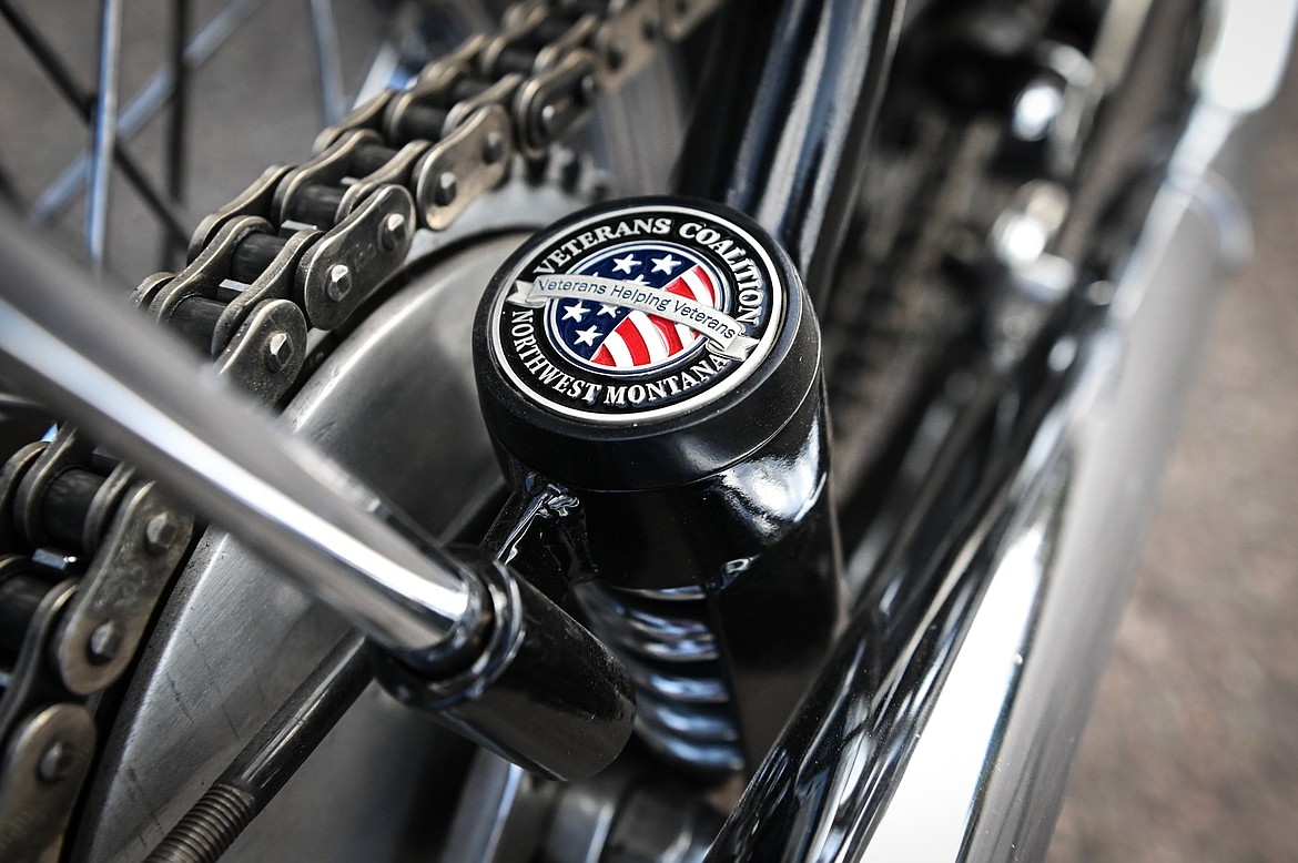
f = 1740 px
Input: Tell me the actual length of the silver ribbon banner.
A) 3.7 cm B) 7.0 cm
Output: A
Input: Find which of the coil spring and the circular coin border lies farther from the camera.
A) the coil spring B) the circular coin border
Output: A
Input: Any idea how wide the black metal cap is?
A) 7.1 cm B) 5.0 cm
Output: B
Input: Sanity check: how long is the circular coin border really?
A) 2.2 cm B) 4.5 cm
Output: B
Input: Determine the physical width of the shock absorber.
A) 2.0 cm B) 5.1 cm C) 3.2 cm D) 1.3 cm
Output: B
Input: what is distance of the shock absorber to the camera
A) 25.0 cm B) 36.6 cm
Output: A
Input: Checking: how far is the black metal cap from my camera right now?
A) 55.3 cm B) 25.7 cm
Output: B
